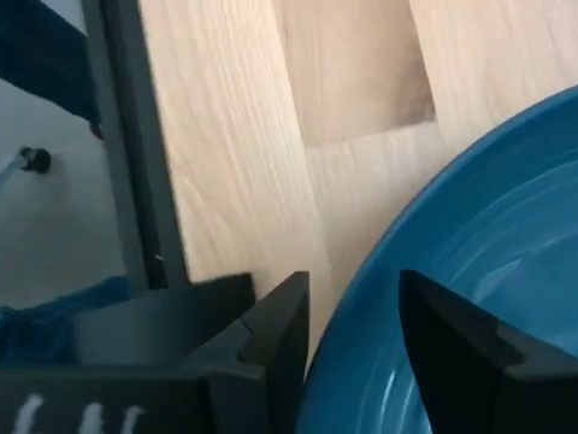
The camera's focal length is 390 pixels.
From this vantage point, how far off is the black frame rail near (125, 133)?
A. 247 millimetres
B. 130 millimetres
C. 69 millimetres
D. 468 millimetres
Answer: B. 130 millimetres
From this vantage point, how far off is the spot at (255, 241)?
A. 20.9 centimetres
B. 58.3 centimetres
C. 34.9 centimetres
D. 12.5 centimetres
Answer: D. 12.5 centimetres
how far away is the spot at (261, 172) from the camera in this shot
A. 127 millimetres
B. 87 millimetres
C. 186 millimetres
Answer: A. 127 millimetres
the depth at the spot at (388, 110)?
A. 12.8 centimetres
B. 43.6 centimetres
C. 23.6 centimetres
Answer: A. 12.8 centimetres
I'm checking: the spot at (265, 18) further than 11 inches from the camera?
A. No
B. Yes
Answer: A. No
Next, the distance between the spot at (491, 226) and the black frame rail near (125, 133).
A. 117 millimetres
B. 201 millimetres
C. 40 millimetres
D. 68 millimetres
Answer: A. 117 millimetres
